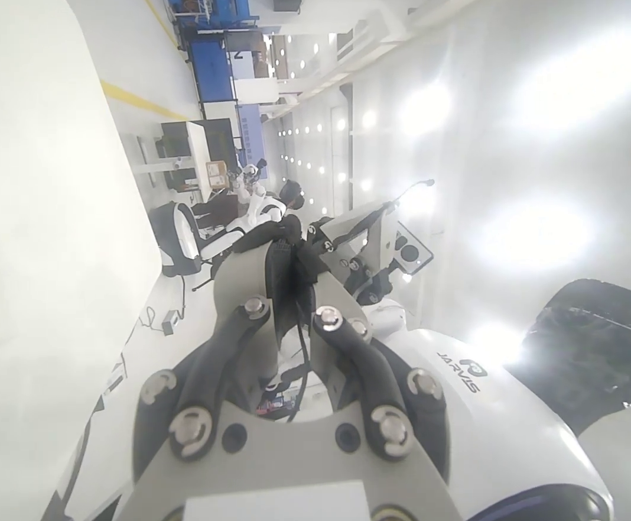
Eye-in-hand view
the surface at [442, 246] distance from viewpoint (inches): 157.8
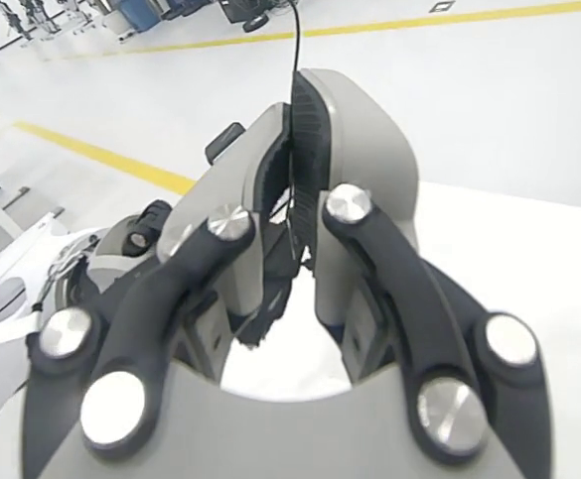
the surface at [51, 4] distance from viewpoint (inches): 230.0
